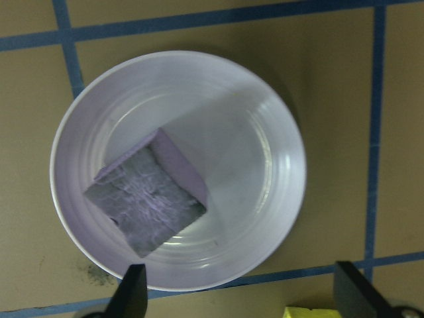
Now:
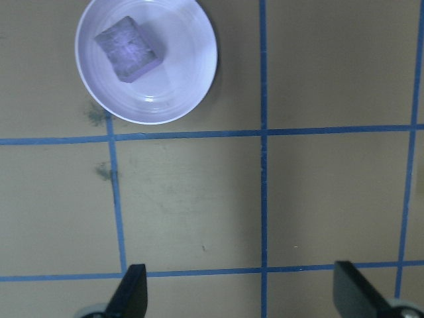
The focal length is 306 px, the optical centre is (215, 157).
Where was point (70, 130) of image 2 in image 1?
[60, 295]
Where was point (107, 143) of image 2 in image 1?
hidden
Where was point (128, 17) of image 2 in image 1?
[148, 148]
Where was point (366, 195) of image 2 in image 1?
out of view
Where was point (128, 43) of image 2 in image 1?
[152, 195]
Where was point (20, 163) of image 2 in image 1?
out of view
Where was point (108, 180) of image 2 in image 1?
out of view
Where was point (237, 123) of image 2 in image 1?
[328, 256]
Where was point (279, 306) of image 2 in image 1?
out of view
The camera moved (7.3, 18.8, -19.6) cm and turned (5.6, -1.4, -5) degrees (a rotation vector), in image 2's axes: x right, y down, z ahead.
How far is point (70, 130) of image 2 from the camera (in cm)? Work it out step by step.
Same point in image 1: (60, 295)
Lens distortion: small
Corrected for the turn = (60, 295) rotated by (-5.6, 1.4, 5) degrees = (49, 316)
Parallax in y = 316 - 130 = 186 px
Pixels from centre = 316 - 157 = 159 px
Depth = (focal length * move down - pixels from centre * move ahead) / parallax = (306 * 18.8 - 159 * (-19.6)) / 186 = (5752.8 - (-3116.4)) / 186 = 8869.2 / 186 = 47.7 cm
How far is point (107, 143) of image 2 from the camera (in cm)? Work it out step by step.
Same point in image 1: hidden, so can't triangulate
Depth ~ 48.3 cm
